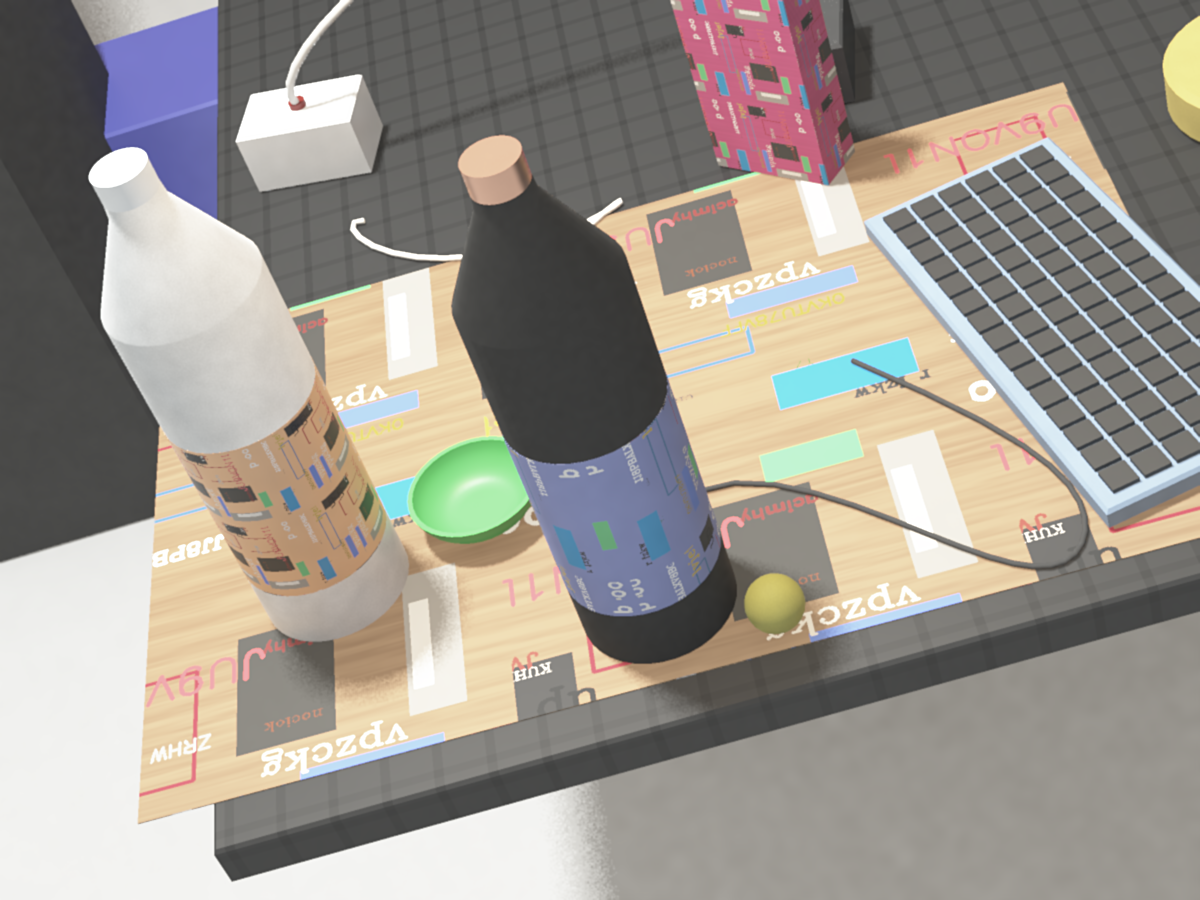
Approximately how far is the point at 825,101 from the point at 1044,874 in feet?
2.935

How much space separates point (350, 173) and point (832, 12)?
1.192 ft

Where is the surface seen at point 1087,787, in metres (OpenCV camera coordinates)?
(0.456, 0.316, 2.039)

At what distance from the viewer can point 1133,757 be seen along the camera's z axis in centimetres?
204.9

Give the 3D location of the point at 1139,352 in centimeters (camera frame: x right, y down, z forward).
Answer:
(29.9, -5.4, 120.6)

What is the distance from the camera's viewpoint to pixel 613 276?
1018 millimetres

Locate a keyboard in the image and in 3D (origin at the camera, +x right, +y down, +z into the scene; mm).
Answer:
(1064, 320), at (265, -74, 1243)

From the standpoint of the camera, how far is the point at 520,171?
98.3 centimetres

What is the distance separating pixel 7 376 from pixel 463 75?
106.8 cm

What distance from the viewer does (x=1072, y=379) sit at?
3.954 ft

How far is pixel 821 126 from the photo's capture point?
1.387m

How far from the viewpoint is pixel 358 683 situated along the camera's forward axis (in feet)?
3.975

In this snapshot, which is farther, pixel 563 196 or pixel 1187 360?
pixel 563 196

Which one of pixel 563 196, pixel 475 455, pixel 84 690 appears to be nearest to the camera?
pixel 475 455

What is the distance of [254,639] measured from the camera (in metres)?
1.259

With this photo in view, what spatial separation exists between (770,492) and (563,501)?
18.7cm

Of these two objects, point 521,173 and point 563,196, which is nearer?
point 521,173

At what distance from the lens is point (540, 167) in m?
1.515
